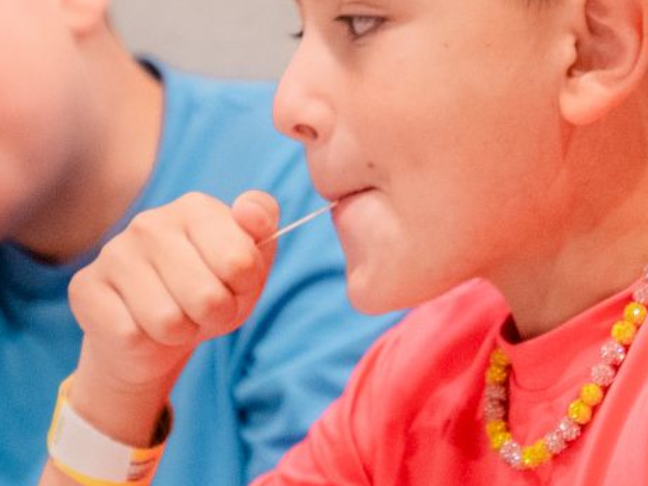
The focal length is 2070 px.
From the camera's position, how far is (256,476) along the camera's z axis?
1361 millimetres

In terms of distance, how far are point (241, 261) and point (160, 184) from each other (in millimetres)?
558

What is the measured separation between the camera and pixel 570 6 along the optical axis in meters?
0.97

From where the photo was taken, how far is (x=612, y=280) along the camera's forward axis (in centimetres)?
99

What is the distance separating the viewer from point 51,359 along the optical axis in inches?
62.3

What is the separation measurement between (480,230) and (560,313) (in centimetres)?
7

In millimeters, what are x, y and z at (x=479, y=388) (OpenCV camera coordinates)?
(77, 73, 1038)

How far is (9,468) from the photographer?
159 centimetres

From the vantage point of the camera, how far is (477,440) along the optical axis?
102 cm

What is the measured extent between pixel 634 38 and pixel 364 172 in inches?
5.6

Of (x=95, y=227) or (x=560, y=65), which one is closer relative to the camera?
(x=560, y=65)

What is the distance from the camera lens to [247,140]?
1.56 meters

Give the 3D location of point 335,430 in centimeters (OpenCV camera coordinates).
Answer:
(1, 10, 110)

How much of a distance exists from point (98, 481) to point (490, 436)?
0.75 feet

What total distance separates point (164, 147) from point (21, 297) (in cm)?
16

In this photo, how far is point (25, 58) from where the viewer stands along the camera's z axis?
4.97ft

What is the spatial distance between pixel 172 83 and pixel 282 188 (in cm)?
15

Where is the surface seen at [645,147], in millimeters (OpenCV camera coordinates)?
(154, -46, 987)

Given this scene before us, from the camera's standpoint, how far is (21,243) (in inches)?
62.6

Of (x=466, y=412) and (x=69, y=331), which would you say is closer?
(x=466, y=412)
